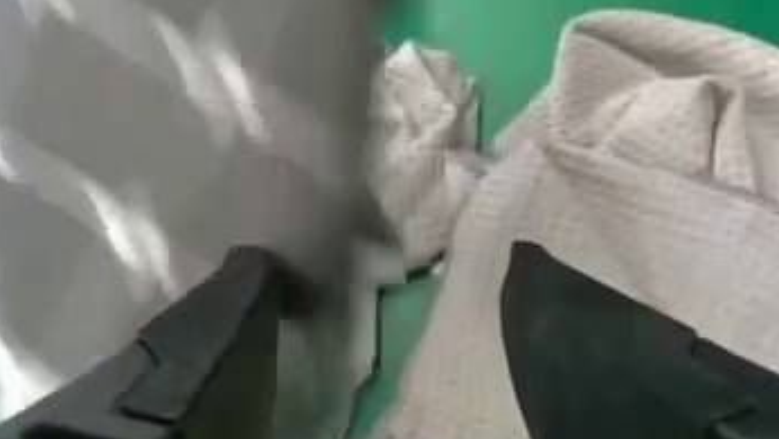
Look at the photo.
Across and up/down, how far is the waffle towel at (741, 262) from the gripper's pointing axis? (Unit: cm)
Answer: right: 17.1 cm; down: 9.4 cm
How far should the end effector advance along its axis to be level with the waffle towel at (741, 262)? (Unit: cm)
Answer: 18.2 cm
